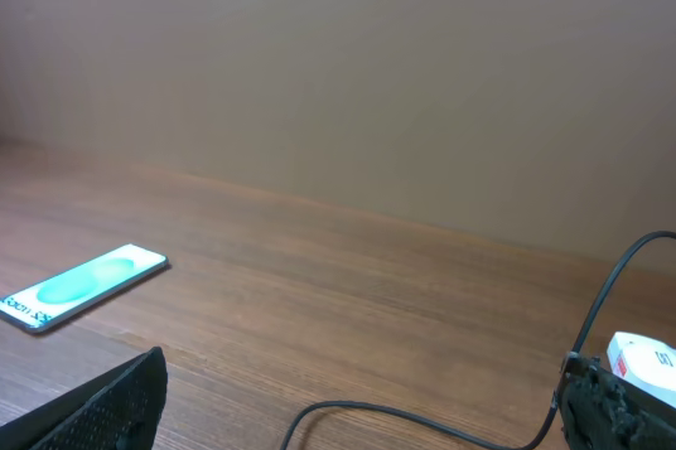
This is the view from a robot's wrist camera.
Query: Which side would I find the phone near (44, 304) on relative to my fingers, left or right? Tell me briefly.
Result: I'm going with left.
Query: If the hand keeps moving straight where it points, how far until the fingertips are level with the phone? Tell me briefly.
Result: 235 millimeters ahead.
